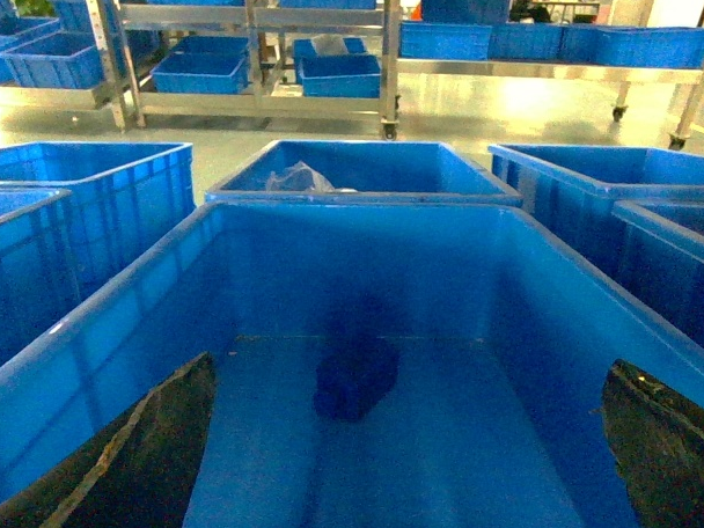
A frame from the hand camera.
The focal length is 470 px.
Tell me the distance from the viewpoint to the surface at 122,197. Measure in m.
0.668 m
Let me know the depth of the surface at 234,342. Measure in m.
0.517 m
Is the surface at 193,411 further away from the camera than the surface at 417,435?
Nope
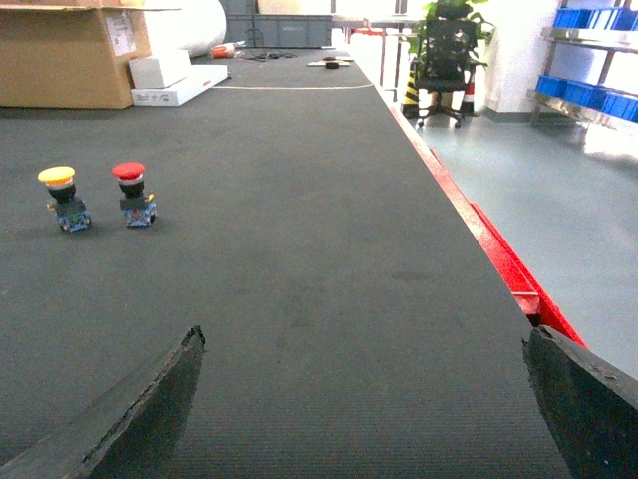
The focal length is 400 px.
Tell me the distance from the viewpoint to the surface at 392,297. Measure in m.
0.410 m
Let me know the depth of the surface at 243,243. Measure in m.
0.499 m
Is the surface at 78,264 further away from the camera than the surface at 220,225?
Nope
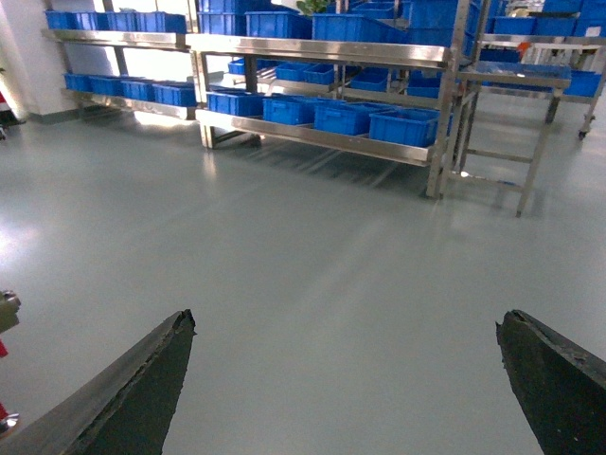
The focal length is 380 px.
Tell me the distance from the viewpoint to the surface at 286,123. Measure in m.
2.701 m
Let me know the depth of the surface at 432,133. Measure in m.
2.342 m
